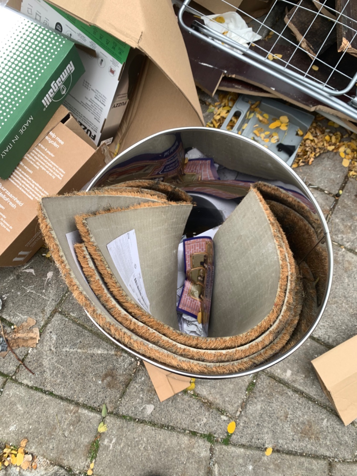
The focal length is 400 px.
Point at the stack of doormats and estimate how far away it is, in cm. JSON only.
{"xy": [145, 270], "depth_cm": 62.6}
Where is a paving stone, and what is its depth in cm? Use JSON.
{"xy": [78, 365], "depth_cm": 92.9}
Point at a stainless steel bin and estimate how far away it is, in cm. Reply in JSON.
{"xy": [242, 163], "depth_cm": 70.7}
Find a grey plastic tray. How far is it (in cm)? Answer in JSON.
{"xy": [272, 114], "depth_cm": 97.6}
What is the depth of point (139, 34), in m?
0.632
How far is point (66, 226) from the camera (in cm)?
54.2
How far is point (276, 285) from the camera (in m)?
0.601
